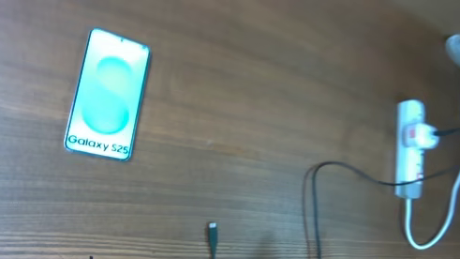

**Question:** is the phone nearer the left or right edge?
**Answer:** Left.

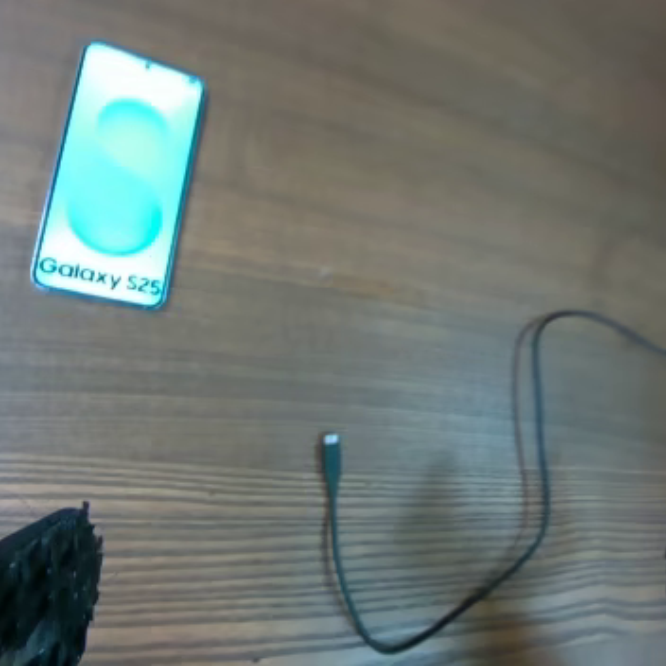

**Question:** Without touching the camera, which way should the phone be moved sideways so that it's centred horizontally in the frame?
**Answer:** Right.

